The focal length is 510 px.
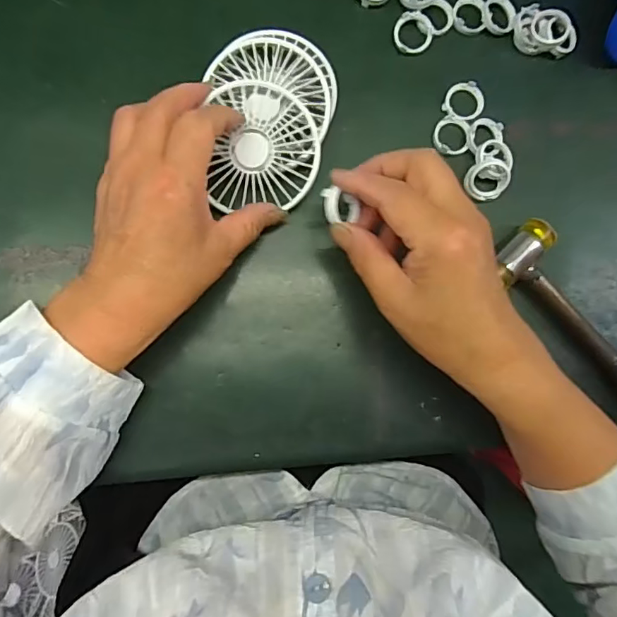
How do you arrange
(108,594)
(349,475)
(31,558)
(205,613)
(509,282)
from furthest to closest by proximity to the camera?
(31,558) > (349,475) > (509,282) > (108,594) > (205,613)

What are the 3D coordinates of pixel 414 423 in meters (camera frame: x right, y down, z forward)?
(0.072, 0.078, 0.347)

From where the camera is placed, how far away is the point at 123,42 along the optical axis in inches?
13.89

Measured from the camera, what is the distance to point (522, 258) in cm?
33.4

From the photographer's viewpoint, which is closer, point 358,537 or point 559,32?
point 358,537

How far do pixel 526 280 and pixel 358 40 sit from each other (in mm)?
210

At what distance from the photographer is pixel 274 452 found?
0.346 meters

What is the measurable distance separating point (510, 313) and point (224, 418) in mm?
191

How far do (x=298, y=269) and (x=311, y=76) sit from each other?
13.1cm

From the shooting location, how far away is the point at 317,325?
1.154 feet

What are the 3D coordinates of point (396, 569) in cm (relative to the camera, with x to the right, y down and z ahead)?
(4.5, 13.3, 26.3)

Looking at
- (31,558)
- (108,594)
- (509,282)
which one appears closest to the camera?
(108,594)

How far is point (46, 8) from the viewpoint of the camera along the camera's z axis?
0.348 meters

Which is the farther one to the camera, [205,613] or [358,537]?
[358,537]

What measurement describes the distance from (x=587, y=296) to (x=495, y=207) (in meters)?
0.096

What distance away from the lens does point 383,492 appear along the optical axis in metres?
0.414

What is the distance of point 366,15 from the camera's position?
0.363m

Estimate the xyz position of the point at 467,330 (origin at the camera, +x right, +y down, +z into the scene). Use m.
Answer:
(0.083, 0.011, 0.263)

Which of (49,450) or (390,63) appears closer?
(49,450)

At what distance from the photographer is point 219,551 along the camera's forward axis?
28.9 cm

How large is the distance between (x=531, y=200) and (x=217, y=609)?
0.324m

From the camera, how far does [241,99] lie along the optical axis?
0.324 metres

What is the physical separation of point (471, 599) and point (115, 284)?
236 millimetres
